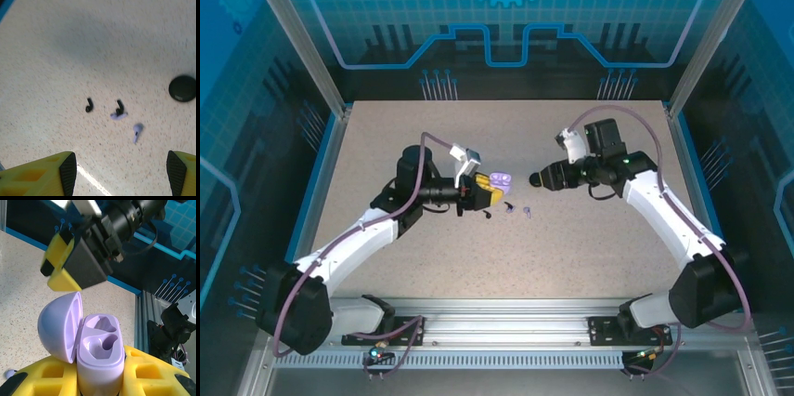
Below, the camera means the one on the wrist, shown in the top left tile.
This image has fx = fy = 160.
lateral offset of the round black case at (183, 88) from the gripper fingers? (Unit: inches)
right: 4.2 inches
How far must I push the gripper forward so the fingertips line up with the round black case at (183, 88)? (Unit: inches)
7.1 inches
